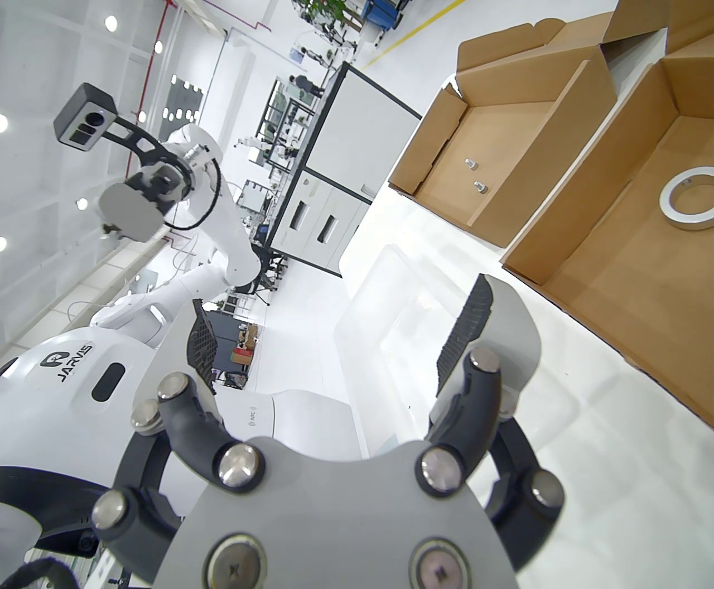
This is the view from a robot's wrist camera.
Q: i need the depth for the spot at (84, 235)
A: around 483.7 cm
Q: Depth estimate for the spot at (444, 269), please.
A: around 43.3 cm
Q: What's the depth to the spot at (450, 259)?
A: around 43.0 cm
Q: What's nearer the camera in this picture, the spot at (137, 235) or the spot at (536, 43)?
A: the spot at (137, 235)
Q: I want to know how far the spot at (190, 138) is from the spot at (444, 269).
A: around 44.5 cm
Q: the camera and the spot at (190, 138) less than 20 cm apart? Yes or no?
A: no
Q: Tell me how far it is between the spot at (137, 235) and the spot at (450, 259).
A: around 41.7 cm
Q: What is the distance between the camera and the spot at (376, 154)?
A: around 104.0 cm
